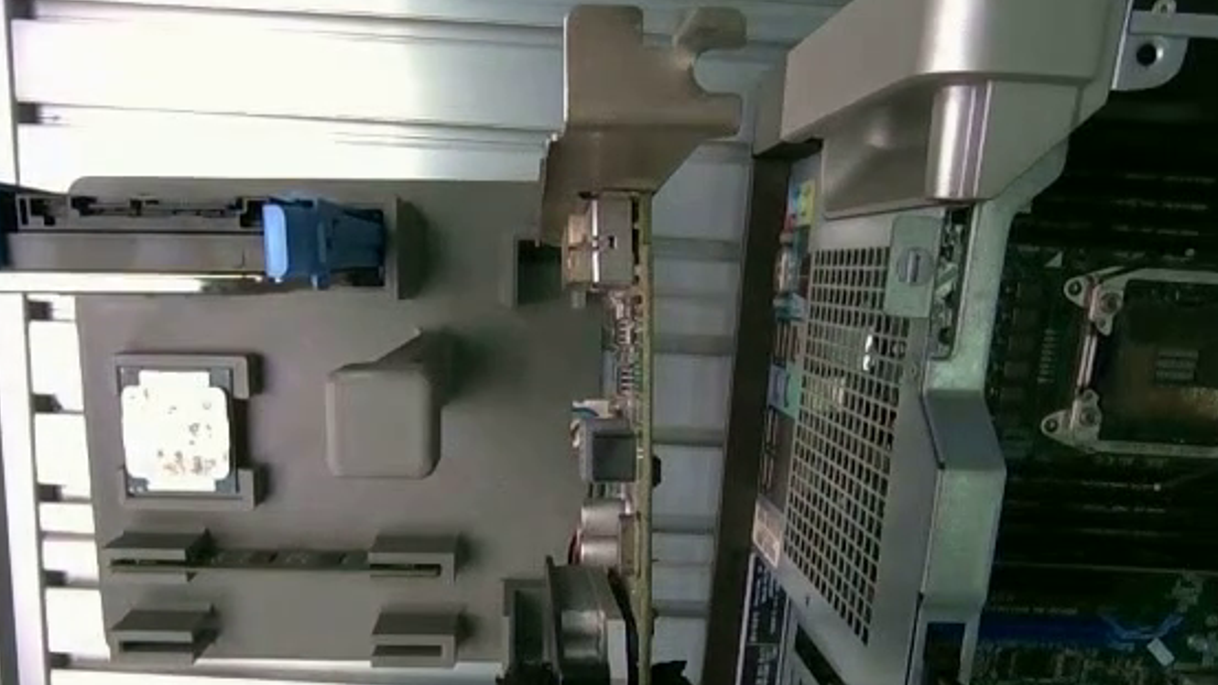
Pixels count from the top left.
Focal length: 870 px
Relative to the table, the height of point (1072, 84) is 155 millimeters.
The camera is 363 millimeters above the table.
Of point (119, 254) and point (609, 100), point (609, 100) is higher.
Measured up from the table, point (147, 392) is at 22 millimeters.
